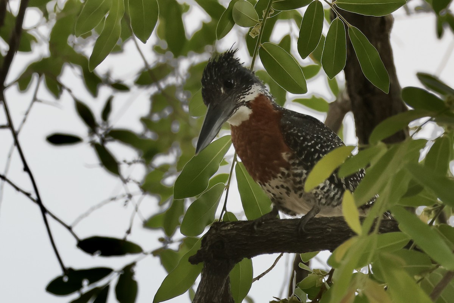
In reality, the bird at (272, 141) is eleven centimetres wide.
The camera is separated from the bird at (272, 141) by ninety-nine centimetres.
